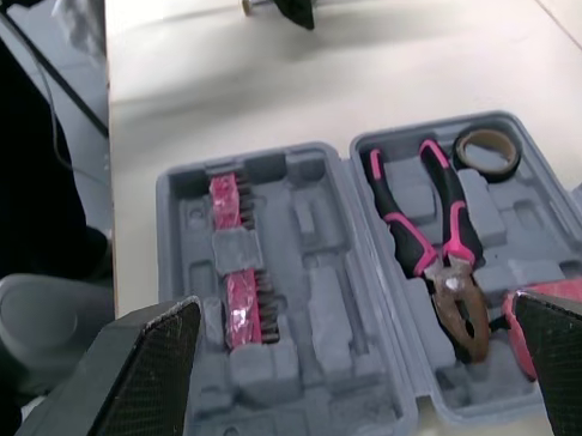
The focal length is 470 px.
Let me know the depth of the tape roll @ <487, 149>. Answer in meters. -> 0.320 meters.
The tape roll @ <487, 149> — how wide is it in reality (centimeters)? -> 4.3 centimeters.
